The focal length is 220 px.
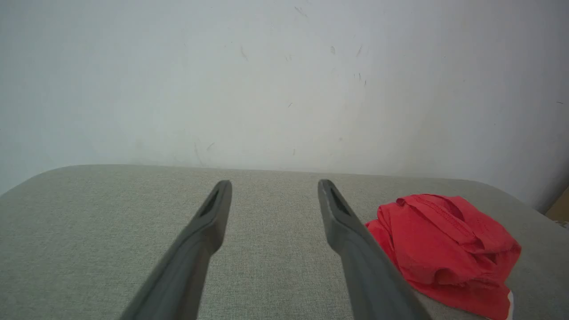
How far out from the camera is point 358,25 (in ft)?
1.603

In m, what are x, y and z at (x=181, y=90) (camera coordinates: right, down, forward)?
(-0.238, -0.151, 0.516)

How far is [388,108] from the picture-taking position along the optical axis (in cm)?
58.4

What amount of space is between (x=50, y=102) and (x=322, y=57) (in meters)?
0.651

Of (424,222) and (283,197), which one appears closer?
(424,222)

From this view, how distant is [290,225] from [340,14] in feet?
1.490

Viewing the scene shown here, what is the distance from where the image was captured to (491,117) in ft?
2.053

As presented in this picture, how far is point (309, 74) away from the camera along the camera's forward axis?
52.7cm

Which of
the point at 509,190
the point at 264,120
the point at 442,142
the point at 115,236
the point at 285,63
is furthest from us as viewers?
the point at 509,190

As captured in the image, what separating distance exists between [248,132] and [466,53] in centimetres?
59.2

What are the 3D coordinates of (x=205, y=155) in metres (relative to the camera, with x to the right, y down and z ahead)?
(-0.210, 0.002, 0.597)

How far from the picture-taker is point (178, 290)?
0.056 metres

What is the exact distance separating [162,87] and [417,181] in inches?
24.97

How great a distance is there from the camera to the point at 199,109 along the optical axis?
1.772 ft

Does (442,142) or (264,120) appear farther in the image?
(442,142)

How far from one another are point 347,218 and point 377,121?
0.580 m

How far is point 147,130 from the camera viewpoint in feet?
1.810

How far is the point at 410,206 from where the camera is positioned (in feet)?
0.855

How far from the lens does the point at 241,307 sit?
0.684ft

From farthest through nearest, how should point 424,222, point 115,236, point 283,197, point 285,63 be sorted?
point 285,63, point 283,197, point 115,236, point 424,222

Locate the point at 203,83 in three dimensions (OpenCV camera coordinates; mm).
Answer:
(-185, -167, 514)

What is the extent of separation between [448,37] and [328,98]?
0.322 m

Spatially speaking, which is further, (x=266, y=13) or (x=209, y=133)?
(x=209, y=133)
